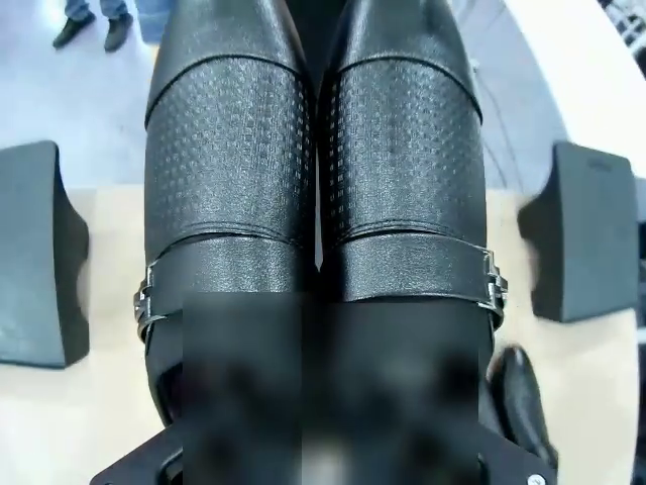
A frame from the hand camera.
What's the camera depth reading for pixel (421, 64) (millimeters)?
131 mm.
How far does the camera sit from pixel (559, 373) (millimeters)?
459 mm.
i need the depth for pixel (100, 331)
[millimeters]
389 mm.
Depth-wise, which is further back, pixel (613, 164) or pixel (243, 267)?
Pixel (613, 164).
